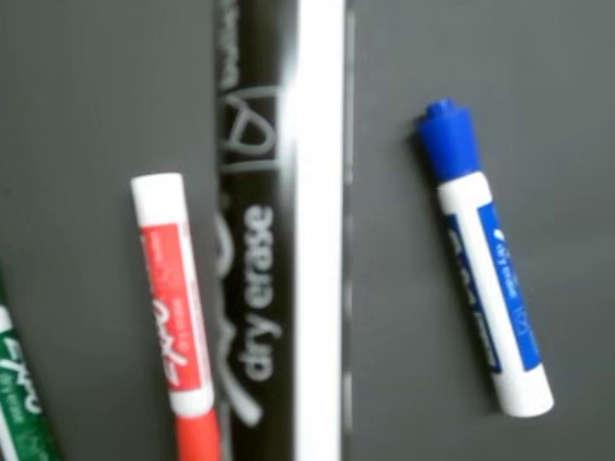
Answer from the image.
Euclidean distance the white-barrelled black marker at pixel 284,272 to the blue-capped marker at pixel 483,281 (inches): 5.5
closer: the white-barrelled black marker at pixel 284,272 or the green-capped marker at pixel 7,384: white-barrelled black marker
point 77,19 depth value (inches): 7.6
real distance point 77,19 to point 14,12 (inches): 1.0
